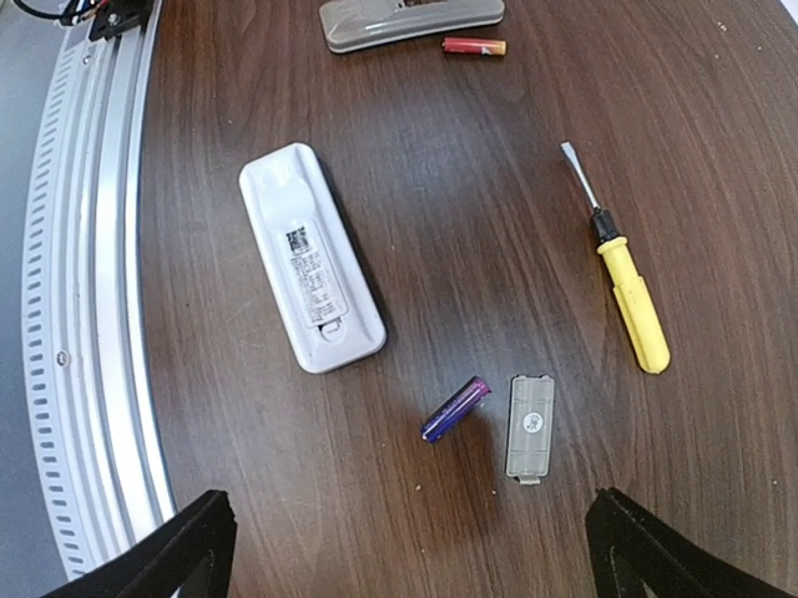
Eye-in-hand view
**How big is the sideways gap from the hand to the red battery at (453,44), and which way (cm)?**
It's 3.1 cm right.

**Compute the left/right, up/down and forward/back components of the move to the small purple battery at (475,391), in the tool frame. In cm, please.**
It's 3.5 cm right, 4.6 cm down and 11.6 cm forward in the gripper's frame.

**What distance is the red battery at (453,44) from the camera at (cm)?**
Roughly 25.6 cm.

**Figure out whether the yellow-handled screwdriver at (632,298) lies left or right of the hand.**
Should be right.

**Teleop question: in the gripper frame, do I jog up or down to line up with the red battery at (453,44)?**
In the tool frame, the vertical direction toward the red battery at (453,44) is up.

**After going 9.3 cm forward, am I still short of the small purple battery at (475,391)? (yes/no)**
Yes.

